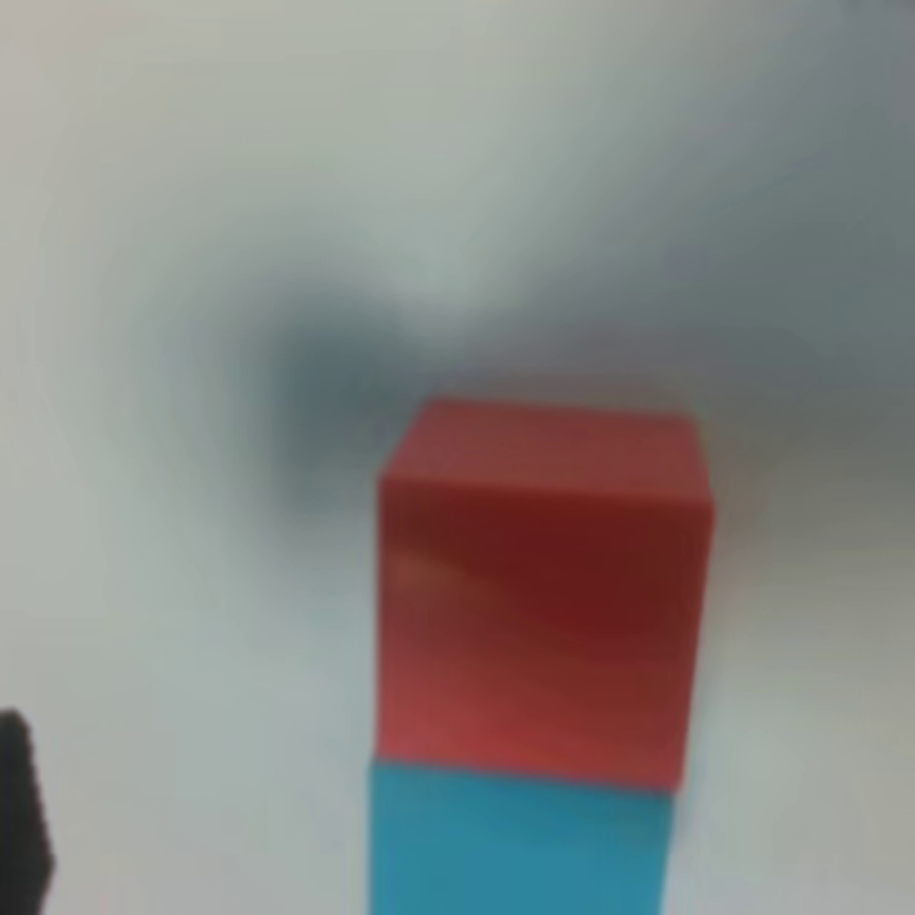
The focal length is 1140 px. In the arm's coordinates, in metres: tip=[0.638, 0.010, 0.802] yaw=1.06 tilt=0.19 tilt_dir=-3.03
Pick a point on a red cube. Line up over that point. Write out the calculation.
Red cube: at (546, 572)
Spot straight below the gripper: (522, 641)
Offset right in the image ≈ 0.003 m
Offset up in the image ≈ 0.010 m
Image right, in the arm's axes = (cos(yaw), sin(yaw)) = (cos(1.06), sin(1.06)) = (0.489, 0.872)
Image up, in the arm's axes = (-sin(yaw), cos(yaw)) = (-0.872, 0.489)
Move = offset right * image right + offset up * image up = 0.003 * (0.489, 0.872) + 0.010 * (-0.872, 0.489) = (-0.007, 0.008) m
Target = tip + move = (0.638, 0.010) + (-0.007, 0.008) = (0.631, 0.018) m
Distance to move = sqrt((-0.007)^2 + 0.008^2) = 0.011 m
Already lined up (within 0.02 m)? 0.011 < 0.02, so yes
